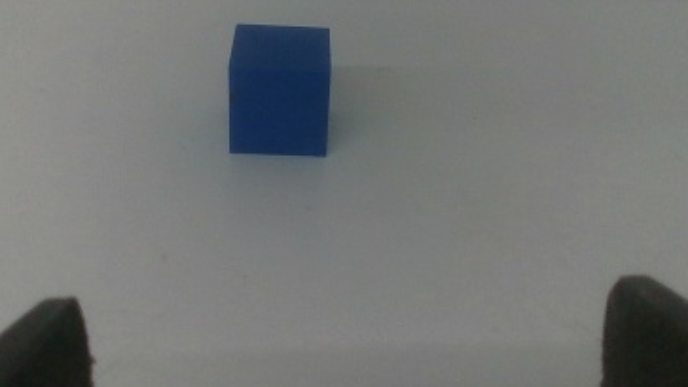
Width-wise, the blue cube comes in at 5cm.
